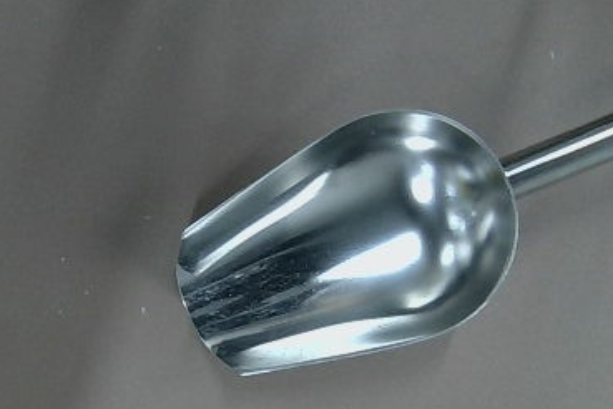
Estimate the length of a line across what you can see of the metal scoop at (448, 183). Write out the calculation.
Physical span: about 8.1 cm
Edge pixels: (409, 112), (502, 279)
Span in pixels = sqrt((502 - 409)^2 + (279 - 112)^2) = 191 px
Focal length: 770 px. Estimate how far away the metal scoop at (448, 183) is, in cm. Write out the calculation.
Depth = focal length * physical span / span in pixels = 770 * 8.1 / 191 = 32.7 cm
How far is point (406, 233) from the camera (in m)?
0.338
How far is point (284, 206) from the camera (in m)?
0.342
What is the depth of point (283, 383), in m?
0.360
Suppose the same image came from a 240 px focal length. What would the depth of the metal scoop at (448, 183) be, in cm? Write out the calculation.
Depth = focal length * physical span / span in pixels = 240 * 8.1 / 191 = 10.2 cm
